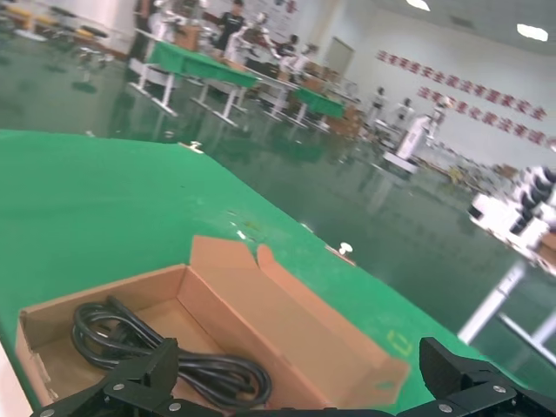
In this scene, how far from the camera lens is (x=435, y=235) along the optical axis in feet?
9.96

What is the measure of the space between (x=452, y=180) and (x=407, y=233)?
238.3 centimetres

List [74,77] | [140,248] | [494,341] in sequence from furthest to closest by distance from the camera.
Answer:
[74,77] → [494,341] → [140,248]

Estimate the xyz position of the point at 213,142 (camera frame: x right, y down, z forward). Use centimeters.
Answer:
(-61.1, -62.8, 324.7)

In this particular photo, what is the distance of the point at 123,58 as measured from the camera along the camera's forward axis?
437.0cm

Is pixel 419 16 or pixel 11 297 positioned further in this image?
pixel 419 16

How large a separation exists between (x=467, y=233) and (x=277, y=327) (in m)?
3.52

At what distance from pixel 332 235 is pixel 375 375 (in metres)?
1.95

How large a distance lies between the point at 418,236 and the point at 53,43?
4.72 metres

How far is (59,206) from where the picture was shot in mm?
504

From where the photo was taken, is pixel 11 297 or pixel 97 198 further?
pixel 97 198

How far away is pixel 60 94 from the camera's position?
115.95 inches

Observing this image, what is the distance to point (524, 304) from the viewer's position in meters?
2.23

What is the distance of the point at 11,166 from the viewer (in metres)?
0.55

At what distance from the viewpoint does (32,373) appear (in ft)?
0.88

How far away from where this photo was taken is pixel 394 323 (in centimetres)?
55.7

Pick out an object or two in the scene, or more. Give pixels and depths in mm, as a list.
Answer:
- holed box (286, 323): 421 mm
- coil (208, 367): 317 mm

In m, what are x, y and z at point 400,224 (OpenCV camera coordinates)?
(1.077, 0.138, 2.984)
